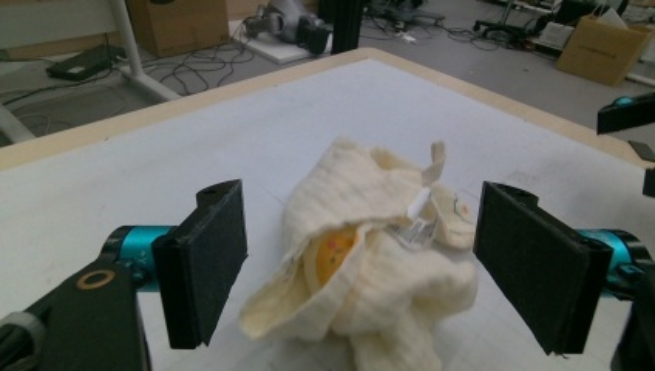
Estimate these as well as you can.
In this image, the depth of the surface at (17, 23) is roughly 51in.
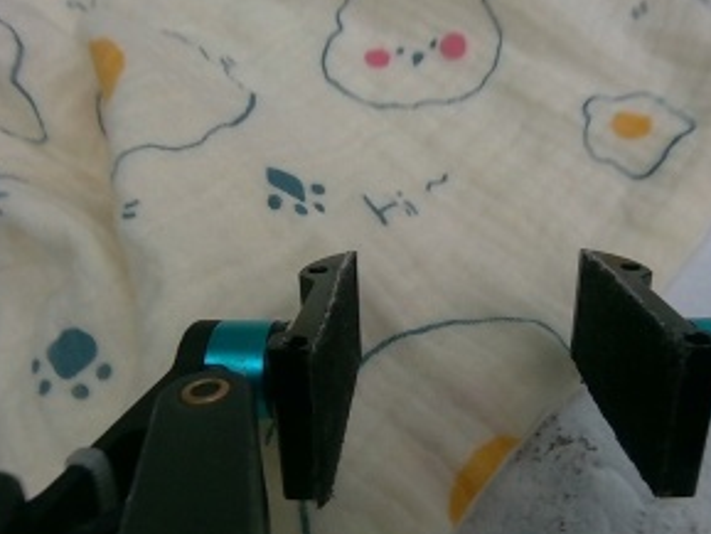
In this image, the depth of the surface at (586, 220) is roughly 4in.
